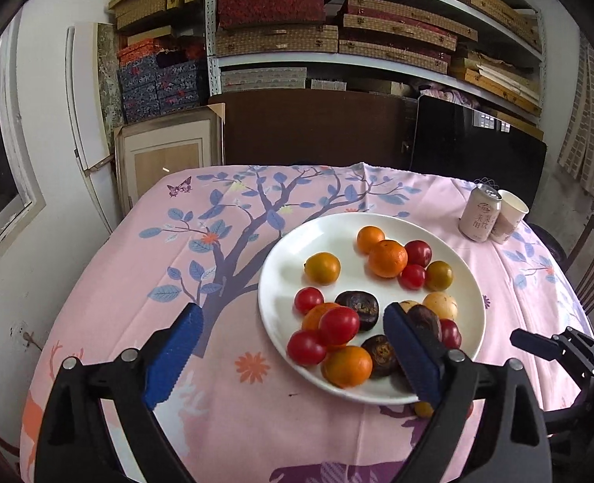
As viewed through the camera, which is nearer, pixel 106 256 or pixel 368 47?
pixel 106 256

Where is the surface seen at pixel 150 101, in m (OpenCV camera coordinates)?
(-0.784, -0.754, 0.947)

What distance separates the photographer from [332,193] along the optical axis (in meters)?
0.429

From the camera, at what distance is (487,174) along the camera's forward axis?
90.4 centimetres

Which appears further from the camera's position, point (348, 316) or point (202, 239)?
point (202, 239)

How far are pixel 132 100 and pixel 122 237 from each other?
3.794 ft

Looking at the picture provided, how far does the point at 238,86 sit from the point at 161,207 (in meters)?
0.828

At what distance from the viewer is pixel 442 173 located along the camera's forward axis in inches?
37.26

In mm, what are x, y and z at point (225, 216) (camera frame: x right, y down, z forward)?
(-116, -40, 376)

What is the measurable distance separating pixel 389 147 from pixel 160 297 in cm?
107.0

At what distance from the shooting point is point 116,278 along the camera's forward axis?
0.262m

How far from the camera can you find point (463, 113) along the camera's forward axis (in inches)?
29.93

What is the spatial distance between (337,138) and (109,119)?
123.0cm

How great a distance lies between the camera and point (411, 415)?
0.154m

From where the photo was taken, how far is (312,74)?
0.934m

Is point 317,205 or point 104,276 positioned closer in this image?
point 104,276

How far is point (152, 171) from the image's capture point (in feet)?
3.315

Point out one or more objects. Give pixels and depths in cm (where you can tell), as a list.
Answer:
- pink drink can (479,213): 31.3 cm
- white plate (281,265): 26.8 cm
- chair (592,265)
- paper cup (508,217)
- dark cabinet (316,129): 97.0 cm
